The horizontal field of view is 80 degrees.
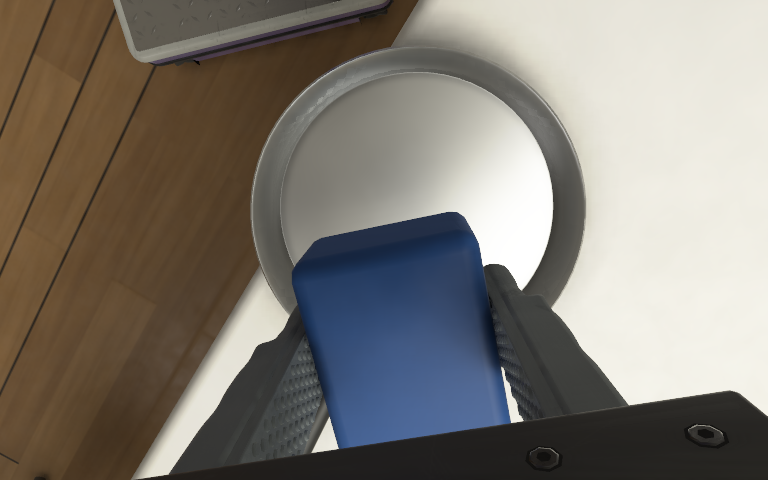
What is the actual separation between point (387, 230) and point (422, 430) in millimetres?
67

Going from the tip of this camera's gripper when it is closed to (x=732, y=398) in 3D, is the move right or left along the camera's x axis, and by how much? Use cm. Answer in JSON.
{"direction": "right", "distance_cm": 4.1}

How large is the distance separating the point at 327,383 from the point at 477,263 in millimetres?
62

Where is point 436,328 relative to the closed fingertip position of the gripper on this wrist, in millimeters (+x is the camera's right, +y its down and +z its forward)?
(8, 0, -42)

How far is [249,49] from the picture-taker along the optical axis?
3.422 ft

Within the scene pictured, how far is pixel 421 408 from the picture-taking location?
5.86 inches

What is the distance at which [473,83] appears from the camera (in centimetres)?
33.3

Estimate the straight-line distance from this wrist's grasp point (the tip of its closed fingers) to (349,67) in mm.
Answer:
194

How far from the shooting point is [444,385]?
14.6 cm

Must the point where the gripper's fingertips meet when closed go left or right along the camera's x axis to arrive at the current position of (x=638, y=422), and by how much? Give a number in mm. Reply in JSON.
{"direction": "right", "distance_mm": 27}

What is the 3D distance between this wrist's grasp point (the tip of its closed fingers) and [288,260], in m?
0.206

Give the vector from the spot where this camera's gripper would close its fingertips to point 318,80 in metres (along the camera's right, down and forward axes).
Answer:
(-0.052, -0.135, 0.126)

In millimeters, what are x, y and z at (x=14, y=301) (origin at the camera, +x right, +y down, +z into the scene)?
(-989, 165, 1232)

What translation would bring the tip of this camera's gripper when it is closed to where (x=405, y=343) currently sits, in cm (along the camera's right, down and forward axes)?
(-0.2, 0.5, -4.0)

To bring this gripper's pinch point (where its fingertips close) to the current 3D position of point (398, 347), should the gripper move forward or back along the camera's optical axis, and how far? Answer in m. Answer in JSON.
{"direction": "back", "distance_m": 0.039}

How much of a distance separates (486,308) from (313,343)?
5.5cm

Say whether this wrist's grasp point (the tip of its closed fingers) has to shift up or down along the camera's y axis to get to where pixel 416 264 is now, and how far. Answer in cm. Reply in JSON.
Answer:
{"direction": "up", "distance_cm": 2.0}

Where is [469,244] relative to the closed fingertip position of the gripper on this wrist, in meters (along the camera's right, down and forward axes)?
(0.017, -0.026, -0.048)

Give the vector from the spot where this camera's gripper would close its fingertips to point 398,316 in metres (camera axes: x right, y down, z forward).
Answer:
(-0.004, -0.004, -0.042)

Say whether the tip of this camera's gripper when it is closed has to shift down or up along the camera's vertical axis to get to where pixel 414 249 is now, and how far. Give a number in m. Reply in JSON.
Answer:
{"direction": "up", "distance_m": 0.025}
